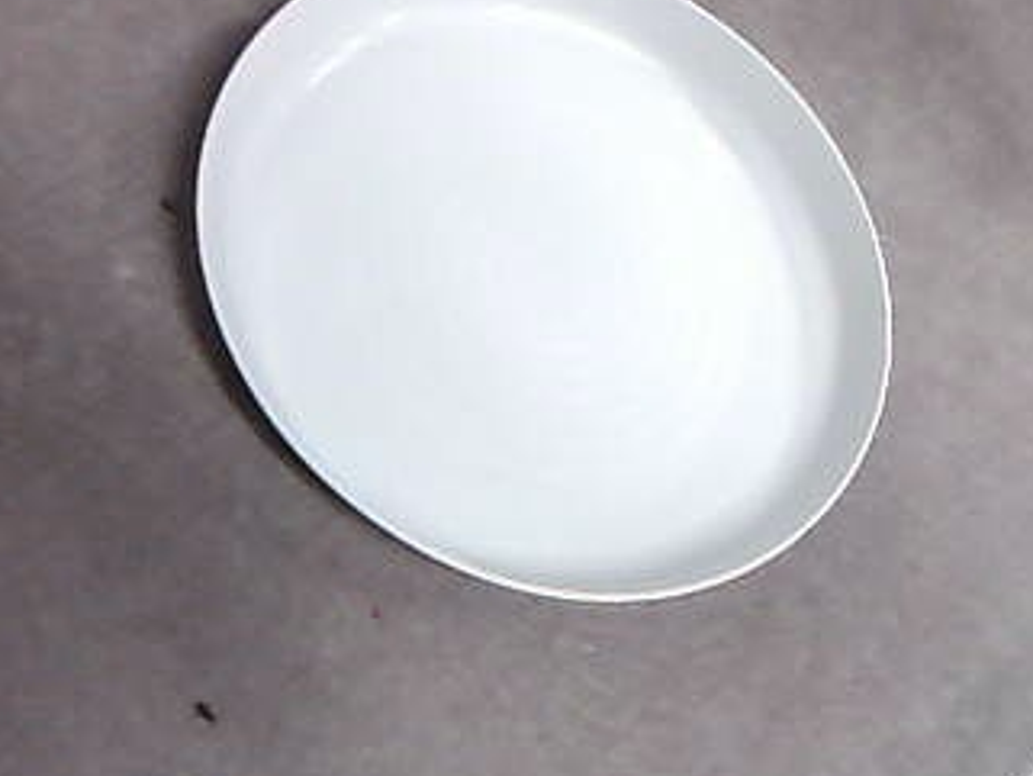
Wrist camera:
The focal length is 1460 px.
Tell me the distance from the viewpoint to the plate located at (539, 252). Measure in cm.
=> About 38.9 centimeters.
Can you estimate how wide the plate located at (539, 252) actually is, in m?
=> My estimate is 0.187 meters.
